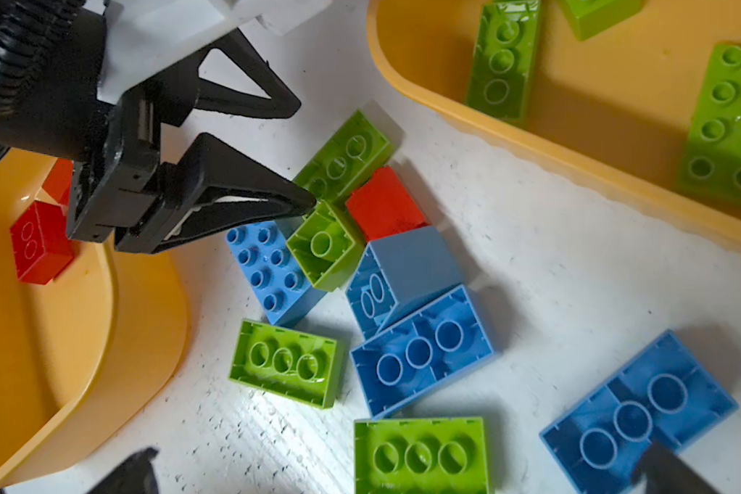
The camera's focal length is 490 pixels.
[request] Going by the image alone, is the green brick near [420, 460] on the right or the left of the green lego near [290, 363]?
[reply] right
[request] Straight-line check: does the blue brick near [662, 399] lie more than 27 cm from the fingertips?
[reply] no
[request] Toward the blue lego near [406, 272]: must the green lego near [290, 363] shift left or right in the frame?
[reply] right
